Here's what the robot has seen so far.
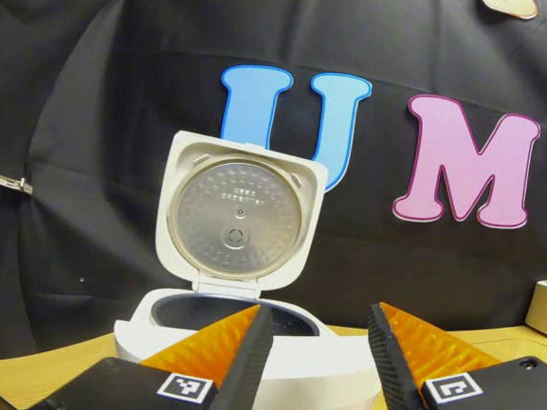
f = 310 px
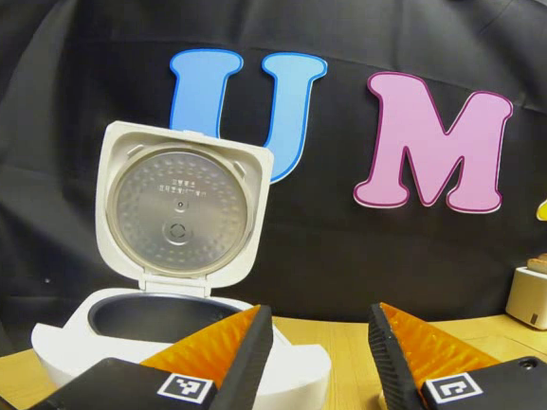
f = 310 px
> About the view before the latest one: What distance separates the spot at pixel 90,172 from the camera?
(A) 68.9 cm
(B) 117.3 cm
A
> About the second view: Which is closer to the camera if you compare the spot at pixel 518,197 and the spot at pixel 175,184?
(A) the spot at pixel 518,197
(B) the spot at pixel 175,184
B
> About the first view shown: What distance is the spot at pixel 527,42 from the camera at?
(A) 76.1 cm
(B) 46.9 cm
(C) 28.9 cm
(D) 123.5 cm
B
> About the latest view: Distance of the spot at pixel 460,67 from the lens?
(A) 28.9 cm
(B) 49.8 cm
B
